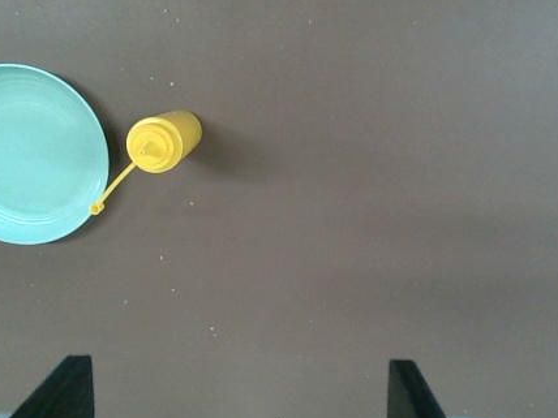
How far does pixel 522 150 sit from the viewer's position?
569 mm

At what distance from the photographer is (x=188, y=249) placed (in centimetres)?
59.6

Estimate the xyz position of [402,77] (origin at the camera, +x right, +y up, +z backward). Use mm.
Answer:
(135, 145, -548)

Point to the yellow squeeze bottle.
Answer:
[164,139]

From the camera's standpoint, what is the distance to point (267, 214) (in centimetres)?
58.5

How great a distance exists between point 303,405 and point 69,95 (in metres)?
0.465

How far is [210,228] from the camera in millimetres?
590

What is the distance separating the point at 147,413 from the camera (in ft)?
2.137

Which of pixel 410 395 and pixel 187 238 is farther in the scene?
pixel 187 238

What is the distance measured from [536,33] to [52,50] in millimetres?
526

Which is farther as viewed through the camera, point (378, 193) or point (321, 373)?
point (321, 373)

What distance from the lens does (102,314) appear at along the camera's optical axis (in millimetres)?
617

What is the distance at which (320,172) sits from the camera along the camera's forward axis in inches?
22.55

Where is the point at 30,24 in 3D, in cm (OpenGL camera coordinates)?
(-26.8, 20.0, -53.1)

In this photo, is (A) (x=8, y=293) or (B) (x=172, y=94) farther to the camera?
(A) (x=8, y=293)

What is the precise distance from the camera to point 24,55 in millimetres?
539

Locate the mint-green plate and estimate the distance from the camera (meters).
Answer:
(16, 153), 0.560 meters

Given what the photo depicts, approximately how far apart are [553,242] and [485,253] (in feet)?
0.267

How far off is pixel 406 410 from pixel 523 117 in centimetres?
51.7
